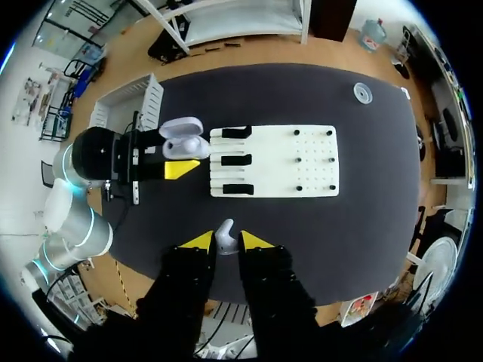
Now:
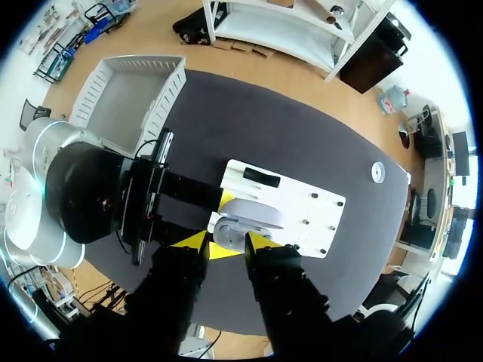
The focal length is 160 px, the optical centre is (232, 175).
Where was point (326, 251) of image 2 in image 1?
[336, 187]
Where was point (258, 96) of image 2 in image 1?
[219, 75]
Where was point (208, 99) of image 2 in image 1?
[183, 94]
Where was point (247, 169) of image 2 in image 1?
[223, 131]
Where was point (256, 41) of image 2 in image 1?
[222, 35]
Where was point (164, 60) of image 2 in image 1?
[141, 81]
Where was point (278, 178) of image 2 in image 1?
[250, 128]
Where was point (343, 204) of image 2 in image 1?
[332, 132]
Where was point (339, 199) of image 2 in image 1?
[326, 129]
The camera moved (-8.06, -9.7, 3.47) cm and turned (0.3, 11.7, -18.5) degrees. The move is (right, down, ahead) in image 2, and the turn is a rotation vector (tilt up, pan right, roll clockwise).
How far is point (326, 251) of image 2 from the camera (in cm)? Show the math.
In image 1: (336, 187)
Lens distortion: too large to triangulate
Depth ≈ 30.8 cm
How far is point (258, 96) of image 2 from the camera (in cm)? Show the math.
In image 1: (219, 75)
Lens distortion: too large to triangulate
Depth ≈ 33.4 cm
